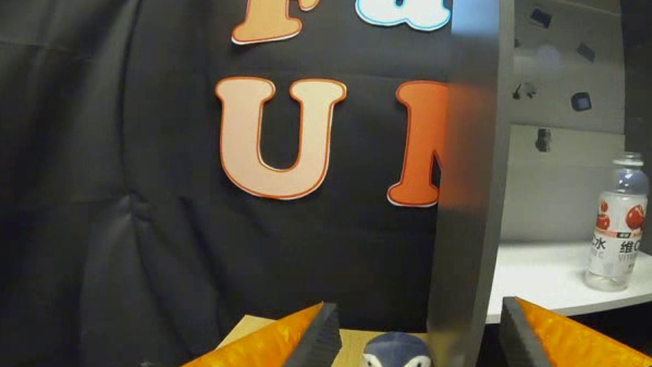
Measured from the camera, point (488, 36) is 29 centimeters away.
Point (283, 207) is at a depth of 78 centimeters.
Out of point (457, 174) and point (329, 1), the one further from the camera is point (329, 1).
